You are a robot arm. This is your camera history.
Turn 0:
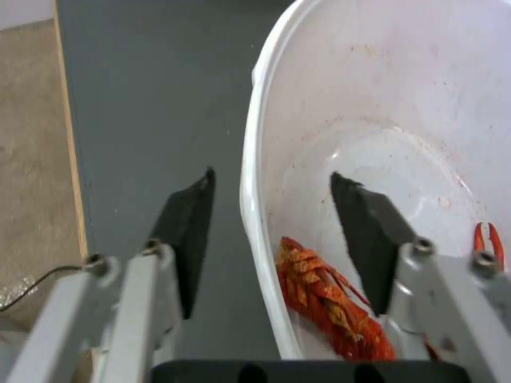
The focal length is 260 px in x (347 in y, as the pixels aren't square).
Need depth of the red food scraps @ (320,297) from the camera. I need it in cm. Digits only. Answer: 14.6
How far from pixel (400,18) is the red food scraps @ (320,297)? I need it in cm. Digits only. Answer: 14.0
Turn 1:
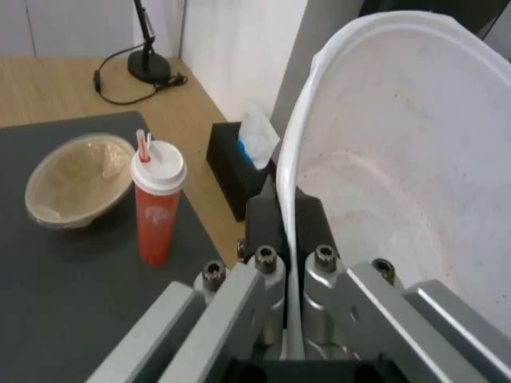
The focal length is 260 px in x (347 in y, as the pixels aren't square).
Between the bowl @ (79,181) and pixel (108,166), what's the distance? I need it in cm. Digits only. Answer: 6.1
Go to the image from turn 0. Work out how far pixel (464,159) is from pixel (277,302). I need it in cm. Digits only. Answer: 21.1
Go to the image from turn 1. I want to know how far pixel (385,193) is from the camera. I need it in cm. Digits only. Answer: 20.1
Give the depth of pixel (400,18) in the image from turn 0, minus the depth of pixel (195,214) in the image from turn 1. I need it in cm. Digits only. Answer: -48.1
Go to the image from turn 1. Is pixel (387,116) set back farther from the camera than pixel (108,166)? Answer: No
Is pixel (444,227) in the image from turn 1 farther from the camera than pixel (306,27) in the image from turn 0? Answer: Yes
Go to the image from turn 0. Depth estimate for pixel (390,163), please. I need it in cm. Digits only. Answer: 21.5
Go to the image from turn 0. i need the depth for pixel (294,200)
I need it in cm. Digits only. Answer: 19.1
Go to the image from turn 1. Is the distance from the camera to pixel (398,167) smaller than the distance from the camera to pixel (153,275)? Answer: Yes
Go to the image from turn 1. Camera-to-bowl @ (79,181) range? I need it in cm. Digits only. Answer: 55.0
